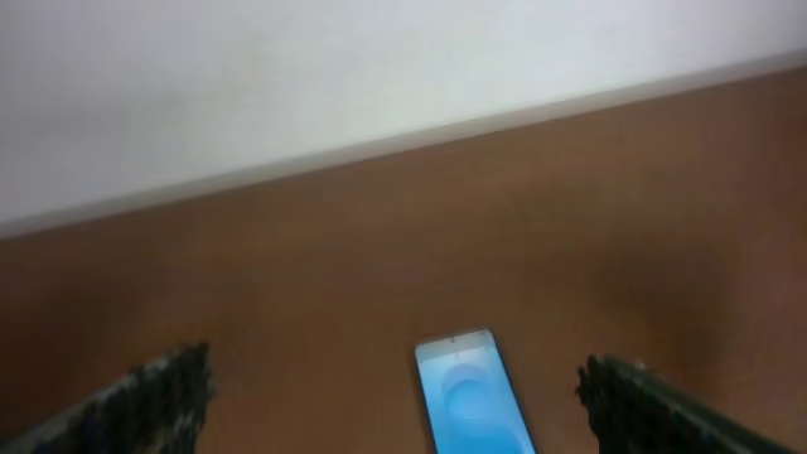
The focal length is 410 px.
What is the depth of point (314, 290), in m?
0.44
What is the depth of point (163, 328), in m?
0.43
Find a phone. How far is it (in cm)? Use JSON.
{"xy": [472, 405], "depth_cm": 34.2}
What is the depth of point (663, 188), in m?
0.49
